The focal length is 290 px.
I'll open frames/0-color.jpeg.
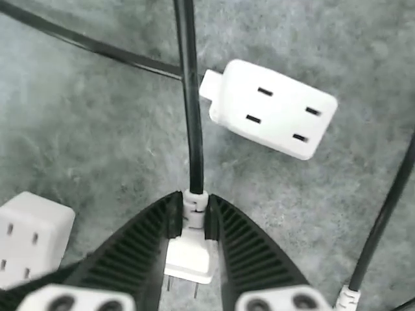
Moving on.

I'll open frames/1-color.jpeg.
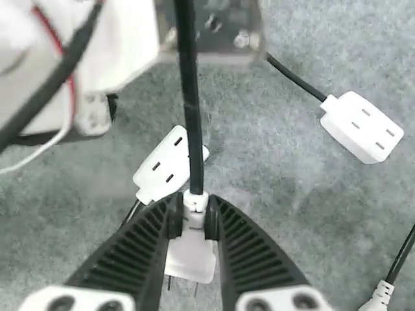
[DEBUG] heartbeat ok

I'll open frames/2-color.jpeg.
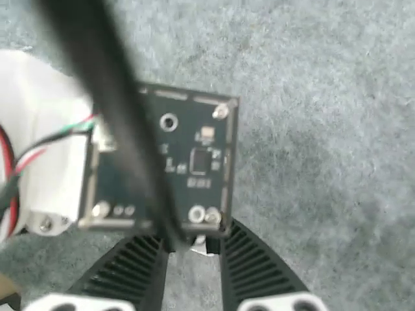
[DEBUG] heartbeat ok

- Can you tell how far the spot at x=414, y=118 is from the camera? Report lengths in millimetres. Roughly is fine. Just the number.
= 205
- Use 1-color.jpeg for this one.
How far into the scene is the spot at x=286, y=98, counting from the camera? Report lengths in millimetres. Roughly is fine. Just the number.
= 229
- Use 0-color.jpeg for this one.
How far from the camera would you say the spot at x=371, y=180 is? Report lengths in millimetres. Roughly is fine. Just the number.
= 158
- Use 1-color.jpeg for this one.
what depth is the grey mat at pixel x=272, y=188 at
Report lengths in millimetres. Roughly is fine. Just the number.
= 221
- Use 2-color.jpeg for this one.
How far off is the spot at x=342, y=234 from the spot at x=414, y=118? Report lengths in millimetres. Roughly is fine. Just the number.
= 95
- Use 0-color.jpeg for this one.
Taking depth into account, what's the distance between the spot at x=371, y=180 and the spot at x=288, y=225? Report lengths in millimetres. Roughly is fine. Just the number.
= 50
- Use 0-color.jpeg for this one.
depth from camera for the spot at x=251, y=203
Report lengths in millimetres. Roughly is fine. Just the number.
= 164
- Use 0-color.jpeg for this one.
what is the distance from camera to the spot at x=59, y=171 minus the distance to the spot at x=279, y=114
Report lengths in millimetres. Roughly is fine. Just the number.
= 29
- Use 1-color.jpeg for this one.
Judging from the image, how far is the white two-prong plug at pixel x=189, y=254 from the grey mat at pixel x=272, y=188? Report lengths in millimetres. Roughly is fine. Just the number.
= 110
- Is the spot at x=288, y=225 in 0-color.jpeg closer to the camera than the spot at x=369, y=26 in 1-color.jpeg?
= yes
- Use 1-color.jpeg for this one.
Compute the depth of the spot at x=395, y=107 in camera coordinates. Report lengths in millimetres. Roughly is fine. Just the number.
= 229
